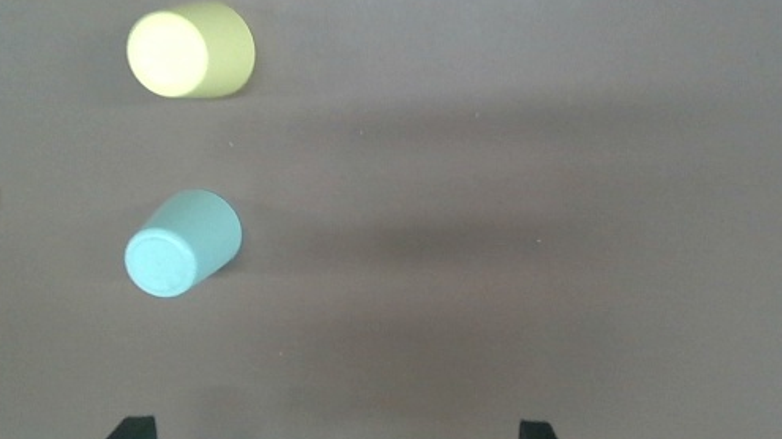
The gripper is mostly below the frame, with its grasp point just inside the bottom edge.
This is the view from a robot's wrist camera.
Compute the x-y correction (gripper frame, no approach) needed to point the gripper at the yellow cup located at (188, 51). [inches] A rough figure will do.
5 inches left; 5 inches up.
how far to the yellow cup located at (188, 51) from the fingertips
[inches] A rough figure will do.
13 inches.
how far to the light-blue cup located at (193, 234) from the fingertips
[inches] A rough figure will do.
13 inches.
